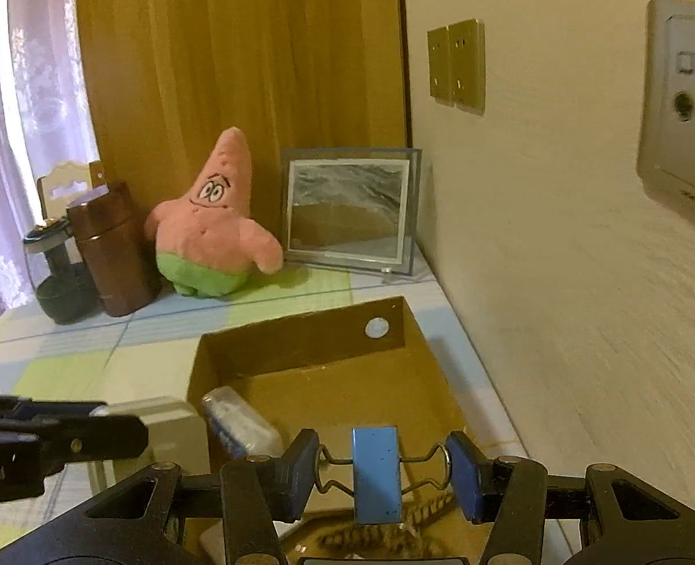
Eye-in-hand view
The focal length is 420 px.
Query: distance camera the spot at pixel (150,441)
I need it in centimeters.
Result: 16.7
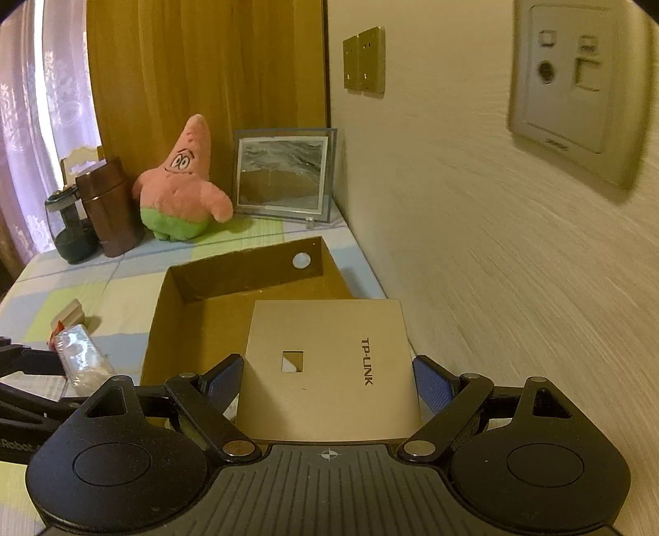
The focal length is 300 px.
Query: distance camera the spot at pixel (359,407)
I need it in centimeters.
Result: 12.4
